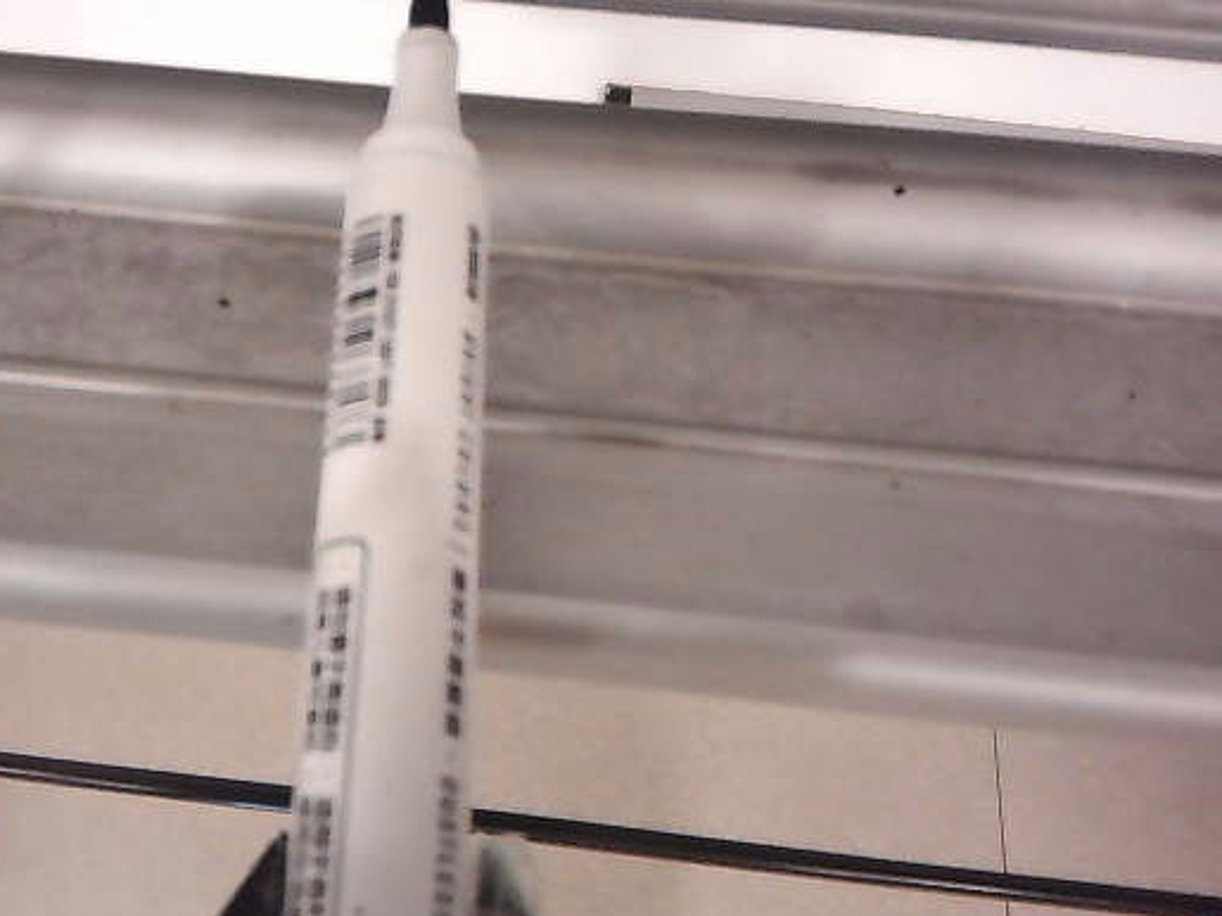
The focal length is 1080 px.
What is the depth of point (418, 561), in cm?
9.2
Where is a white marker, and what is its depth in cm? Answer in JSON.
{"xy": [380, 869], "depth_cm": 8.1}
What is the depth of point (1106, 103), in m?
0.123
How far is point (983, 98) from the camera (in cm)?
12.5
